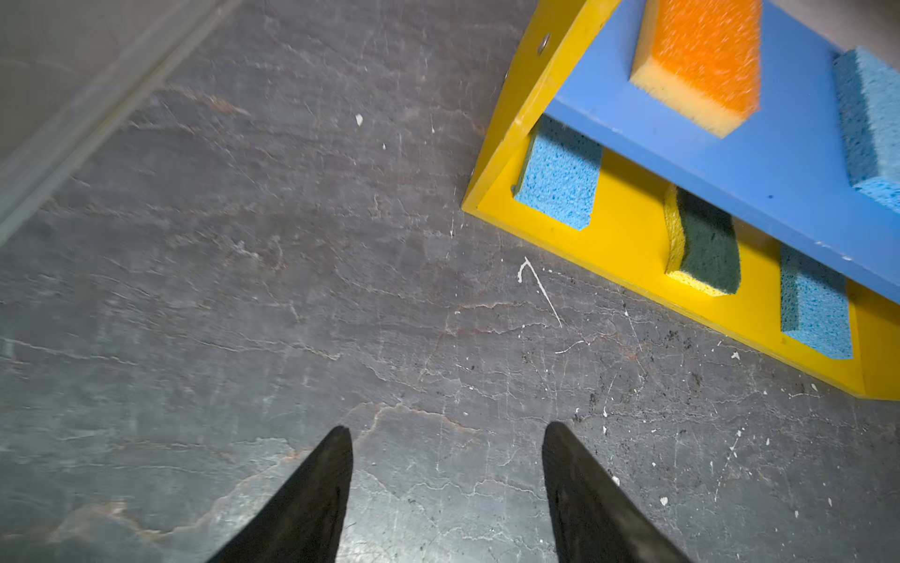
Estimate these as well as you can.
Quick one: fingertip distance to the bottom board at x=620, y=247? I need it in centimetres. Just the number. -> 29.5
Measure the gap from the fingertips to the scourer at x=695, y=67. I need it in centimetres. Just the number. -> 22.3
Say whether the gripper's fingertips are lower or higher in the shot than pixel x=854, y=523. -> higher
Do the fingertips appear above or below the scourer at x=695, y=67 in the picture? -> below
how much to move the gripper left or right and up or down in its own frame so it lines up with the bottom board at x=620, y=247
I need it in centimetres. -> right 17.9, down 3.8
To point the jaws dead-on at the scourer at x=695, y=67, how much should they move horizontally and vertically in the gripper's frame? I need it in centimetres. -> right 14.0, up 10.3
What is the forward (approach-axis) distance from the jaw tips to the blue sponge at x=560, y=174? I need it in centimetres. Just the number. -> 25.0
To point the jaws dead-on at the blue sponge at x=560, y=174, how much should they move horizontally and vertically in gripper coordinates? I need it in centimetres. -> right 11.4, up 2.7
